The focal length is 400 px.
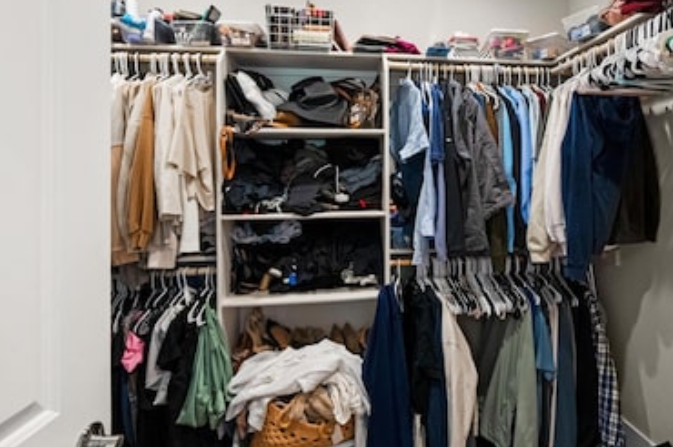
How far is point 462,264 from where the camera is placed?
6.44ft

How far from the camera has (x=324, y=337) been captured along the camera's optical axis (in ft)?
7.27

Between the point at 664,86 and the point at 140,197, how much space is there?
2.08 metres

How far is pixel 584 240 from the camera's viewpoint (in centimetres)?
142

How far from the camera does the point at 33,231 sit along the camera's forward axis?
0.67 meters

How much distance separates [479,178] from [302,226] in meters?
0.90

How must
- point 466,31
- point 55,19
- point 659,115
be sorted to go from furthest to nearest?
1. point 466,31
2. point 659,115
3. point 55,19

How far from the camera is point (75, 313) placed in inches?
30.0

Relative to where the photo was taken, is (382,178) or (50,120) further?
(382,178)

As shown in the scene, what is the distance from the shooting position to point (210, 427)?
6.04 ft

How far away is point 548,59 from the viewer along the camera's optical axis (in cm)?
182

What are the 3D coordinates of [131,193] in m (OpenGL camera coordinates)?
(-0.79, 0.14, -1.79)

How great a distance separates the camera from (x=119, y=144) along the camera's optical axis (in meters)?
1.82

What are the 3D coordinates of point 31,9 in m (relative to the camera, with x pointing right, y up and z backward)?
(-0.43, 0.31, -0.64)

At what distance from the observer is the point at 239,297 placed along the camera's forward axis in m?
1.96

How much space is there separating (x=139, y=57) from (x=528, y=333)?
216cm

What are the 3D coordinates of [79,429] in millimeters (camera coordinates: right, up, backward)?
(-403, -330, -780)

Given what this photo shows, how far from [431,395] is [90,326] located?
139 centimetres

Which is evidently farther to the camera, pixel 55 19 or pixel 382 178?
pixel 382 178

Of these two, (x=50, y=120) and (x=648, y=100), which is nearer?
(x=50, y=120)

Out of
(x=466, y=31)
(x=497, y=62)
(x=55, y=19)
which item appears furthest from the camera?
(x=466, y=31)

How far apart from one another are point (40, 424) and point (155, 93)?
4.73ft

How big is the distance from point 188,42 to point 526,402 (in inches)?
88.0
